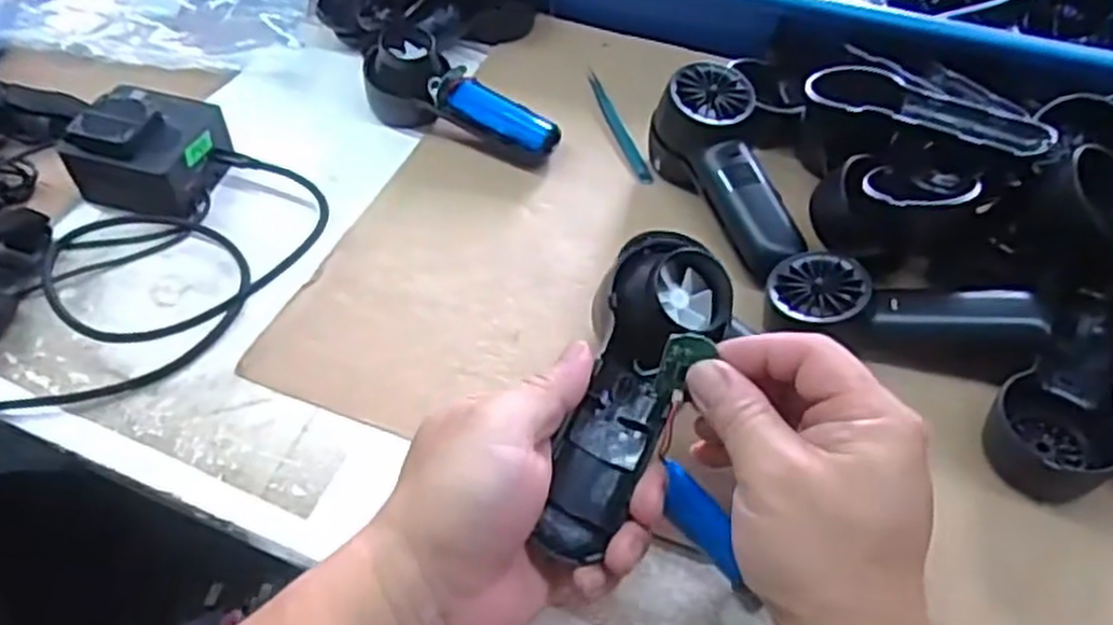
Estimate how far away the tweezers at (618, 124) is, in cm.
60.2
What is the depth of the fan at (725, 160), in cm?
52.2
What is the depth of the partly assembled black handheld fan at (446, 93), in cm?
58.1
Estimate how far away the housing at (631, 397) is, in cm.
35.9
